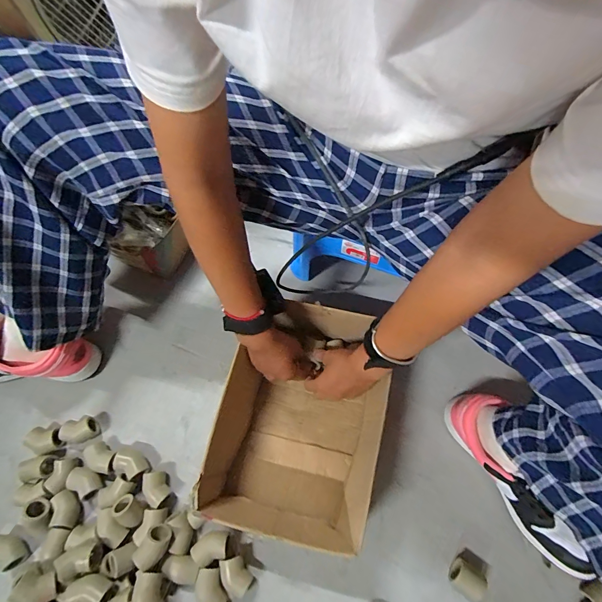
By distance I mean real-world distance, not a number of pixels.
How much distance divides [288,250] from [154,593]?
22.89 inches

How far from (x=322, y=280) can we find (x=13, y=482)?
63.6 cm

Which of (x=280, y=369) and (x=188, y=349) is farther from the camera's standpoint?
(x=188, y=349)

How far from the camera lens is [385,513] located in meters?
0.547

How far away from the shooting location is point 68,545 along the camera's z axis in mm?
508

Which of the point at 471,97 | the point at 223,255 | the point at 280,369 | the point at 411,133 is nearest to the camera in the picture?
the point at 471,97

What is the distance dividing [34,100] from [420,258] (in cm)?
42.7

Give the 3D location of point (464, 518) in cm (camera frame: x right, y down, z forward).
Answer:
(24.2, 32.4, 52.1)

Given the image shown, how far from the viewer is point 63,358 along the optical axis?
56.9cm

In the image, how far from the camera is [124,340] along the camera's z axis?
0.648 m

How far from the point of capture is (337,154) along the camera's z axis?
35.0cm

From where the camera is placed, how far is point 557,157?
19.4 cm

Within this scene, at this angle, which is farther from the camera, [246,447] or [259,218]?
[246,447]

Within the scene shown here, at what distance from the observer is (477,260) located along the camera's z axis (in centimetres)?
26.4

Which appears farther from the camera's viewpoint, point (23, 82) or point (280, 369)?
point (280, 369)

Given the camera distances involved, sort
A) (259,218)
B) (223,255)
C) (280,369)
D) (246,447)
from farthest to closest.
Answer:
(246,447), (280,369), (259,218), (223,255)

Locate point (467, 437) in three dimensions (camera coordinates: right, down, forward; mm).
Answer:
(234, 192, 493)

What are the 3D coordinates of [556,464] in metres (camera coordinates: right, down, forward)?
(0.248, 0.159, 0.341)

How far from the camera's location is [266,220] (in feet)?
1.469

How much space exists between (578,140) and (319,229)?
293mm

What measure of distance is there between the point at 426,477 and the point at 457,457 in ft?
0.196

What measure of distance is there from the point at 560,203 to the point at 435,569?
1.756ft

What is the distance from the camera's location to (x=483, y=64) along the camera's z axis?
0.562 ft
